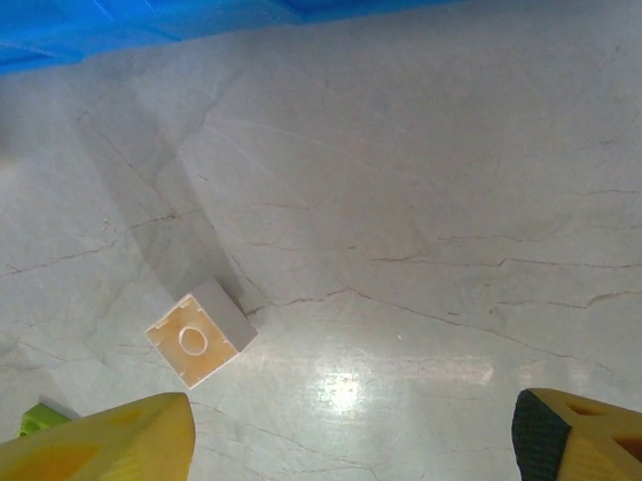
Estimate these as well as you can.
<question>Which direction of camera yaw, left or right, would take the beige lego near (205,330) farther from the middle of the image?
(a) left (b) right</question>
<answer>b</answer>
<question>Is it false that the blue bin near (47,16) sits left of the photo's centre?
(a) yes (b) no</question>
<answer>b</answer>
